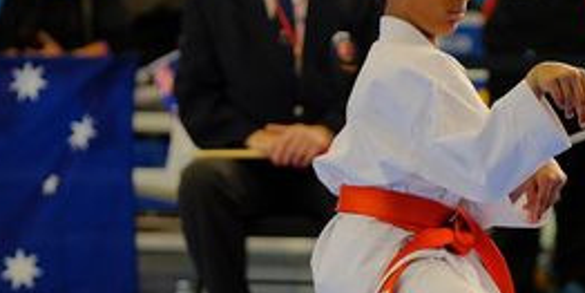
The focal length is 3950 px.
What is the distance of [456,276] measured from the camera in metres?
6.57

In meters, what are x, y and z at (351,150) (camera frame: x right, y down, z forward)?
(0.10, 0.01, 6.75)

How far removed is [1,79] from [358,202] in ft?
21.0

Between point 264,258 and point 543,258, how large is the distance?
242 cm

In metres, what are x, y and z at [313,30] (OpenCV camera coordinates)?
(0.06, -0.32, 11.04)

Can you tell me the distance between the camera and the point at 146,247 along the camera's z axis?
16146 millimetres

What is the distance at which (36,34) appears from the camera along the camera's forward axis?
14.2 meters

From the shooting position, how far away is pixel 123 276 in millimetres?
12996

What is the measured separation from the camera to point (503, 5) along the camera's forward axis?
15.0 meters

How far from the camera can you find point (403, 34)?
674 cm

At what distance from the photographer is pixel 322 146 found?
10.5 metres

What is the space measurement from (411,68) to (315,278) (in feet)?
1.64

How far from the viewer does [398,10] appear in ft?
22.3

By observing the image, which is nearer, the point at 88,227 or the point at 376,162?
the point at 376,162

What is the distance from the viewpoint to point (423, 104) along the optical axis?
21.3 ft

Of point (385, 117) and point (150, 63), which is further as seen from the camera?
point (150, 63)

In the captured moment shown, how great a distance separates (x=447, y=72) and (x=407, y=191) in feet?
0.82

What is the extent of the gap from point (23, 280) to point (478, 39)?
5578mm

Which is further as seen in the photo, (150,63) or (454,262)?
(150,63)

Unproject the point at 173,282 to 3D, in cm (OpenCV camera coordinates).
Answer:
(-53, 61, 1770)

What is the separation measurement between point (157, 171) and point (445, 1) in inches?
427
